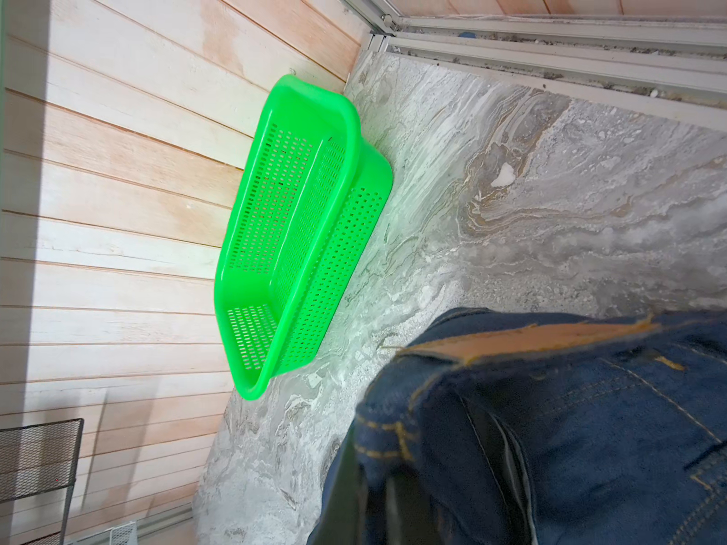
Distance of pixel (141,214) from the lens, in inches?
From the viewpoint of this photo, pixel (141,214) is 18.3 inches away.
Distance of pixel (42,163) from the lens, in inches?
From the viewpoint of this photo, pixel (42,163) is 15.1 inches away.
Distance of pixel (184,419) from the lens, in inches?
From the viewpoint of this photo, pixel (184,419) is 28.3 inches away.
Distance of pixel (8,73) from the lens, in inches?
From the viewpoint of this photo, pixel (8,73) is 13.1 inches away.
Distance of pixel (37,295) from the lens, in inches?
From the viewpoint of this photo, pixel (37,295) is 17.9 inches away.
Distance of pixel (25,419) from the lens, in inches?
From the viewpoint of this photo, pixel (25,419) is 21.3 inches away.
